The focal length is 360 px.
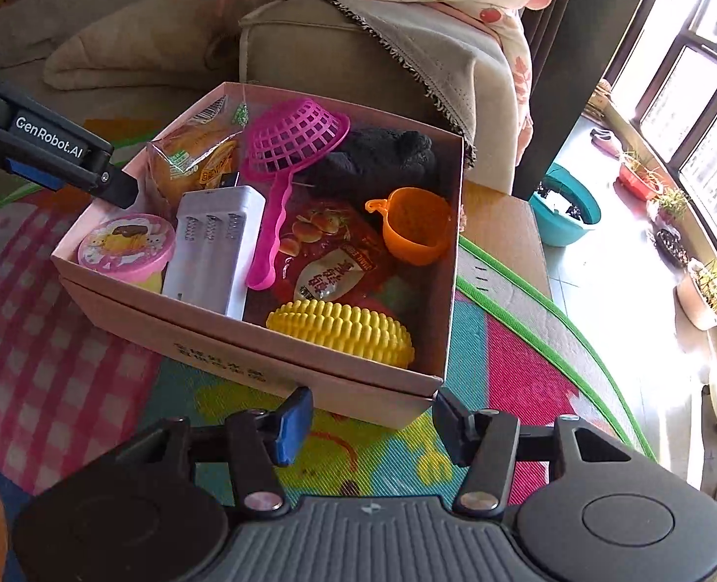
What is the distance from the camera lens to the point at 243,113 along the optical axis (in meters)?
0.252

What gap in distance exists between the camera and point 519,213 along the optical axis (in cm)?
33.6

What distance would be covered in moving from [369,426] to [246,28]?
0.339 m

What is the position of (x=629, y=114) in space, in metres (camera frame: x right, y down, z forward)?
(2.221, -1.505, 2.144)

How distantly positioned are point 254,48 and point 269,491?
1.141 feet

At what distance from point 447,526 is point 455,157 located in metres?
0.255

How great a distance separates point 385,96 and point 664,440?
1.273 meters

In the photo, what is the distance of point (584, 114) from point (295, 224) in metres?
3.130

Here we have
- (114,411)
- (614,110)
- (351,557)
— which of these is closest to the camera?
(351,557)

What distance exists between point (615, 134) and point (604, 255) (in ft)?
5.919

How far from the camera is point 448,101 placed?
0.817ft

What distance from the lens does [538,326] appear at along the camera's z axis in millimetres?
248

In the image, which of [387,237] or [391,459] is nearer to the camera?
[391,459]

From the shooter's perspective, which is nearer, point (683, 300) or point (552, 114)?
point (552, 114)

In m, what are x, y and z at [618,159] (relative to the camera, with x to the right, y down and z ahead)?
(1.745, -0.923, 1.906)

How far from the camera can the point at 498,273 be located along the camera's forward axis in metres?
0.274

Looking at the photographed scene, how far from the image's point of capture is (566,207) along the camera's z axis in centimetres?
119.9

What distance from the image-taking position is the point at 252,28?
258mm

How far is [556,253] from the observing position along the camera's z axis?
3.791 ft

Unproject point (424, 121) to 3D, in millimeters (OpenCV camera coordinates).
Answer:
(60, -158, 310)

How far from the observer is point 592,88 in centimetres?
66.0

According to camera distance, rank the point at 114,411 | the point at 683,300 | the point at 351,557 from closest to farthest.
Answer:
the point at 351,557
the point at 114,411
the point at 683,300
